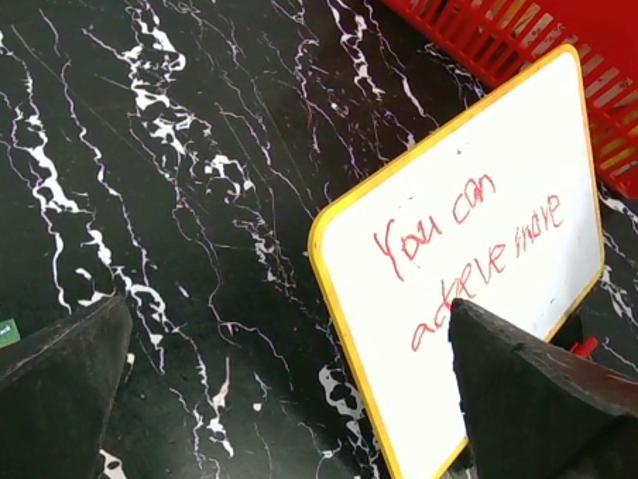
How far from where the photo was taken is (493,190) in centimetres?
37.3

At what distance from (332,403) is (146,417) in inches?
5.07

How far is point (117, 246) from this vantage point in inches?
15.27

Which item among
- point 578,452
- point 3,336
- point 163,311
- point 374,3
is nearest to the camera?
point 578,452

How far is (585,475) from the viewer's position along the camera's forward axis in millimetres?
80

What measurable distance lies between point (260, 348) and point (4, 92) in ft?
0.912

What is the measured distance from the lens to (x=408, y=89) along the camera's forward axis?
0.568 metres

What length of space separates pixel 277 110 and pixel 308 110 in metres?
0.031

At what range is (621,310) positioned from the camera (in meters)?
0.532

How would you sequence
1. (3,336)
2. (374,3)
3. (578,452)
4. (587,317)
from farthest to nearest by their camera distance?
(374,3) → (587,317) → (3,336) → (578,452)

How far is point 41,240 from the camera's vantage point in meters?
0.371

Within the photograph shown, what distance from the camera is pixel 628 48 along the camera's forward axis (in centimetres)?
49.1

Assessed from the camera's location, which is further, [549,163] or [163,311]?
[549,163]

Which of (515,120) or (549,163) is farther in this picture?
(549,163)

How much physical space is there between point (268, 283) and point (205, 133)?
141mm

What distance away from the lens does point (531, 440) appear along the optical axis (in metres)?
0.098

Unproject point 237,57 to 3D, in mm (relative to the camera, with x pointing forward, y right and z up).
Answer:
(509, -76, 170)

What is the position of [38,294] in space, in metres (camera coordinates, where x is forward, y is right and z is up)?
(0.355, -0.186, -0.037)

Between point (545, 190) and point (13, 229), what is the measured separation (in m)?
0.386

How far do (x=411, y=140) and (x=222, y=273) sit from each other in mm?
239

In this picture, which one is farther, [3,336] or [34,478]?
[3,336]

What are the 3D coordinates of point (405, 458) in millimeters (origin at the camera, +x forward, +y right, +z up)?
(345, 54, -137)

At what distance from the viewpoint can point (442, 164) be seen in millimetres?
332
